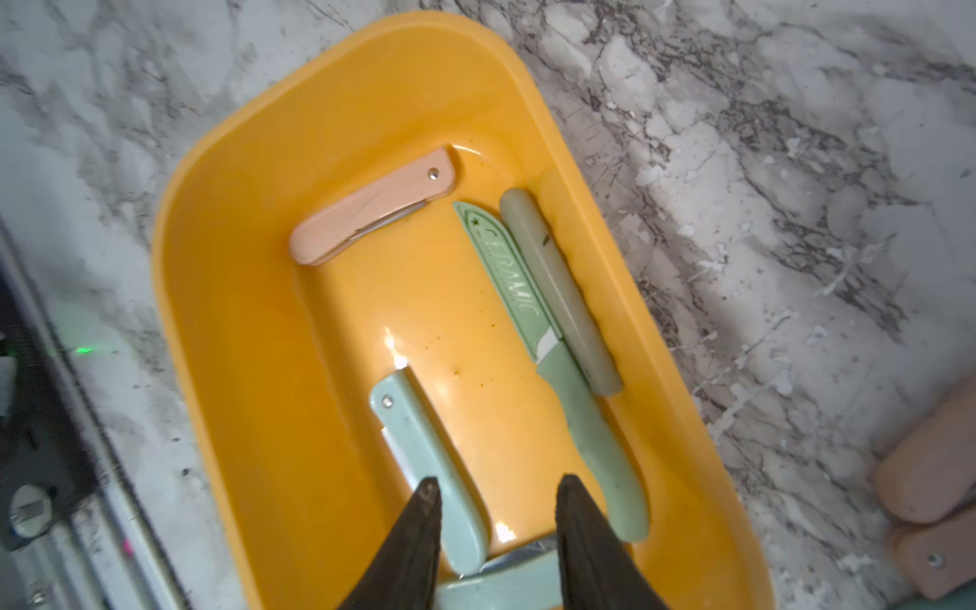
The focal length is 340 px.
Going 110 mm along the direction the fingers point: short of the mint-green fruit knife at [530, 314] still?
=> nope
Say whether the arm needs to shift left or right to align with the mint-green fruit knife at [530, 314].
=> right
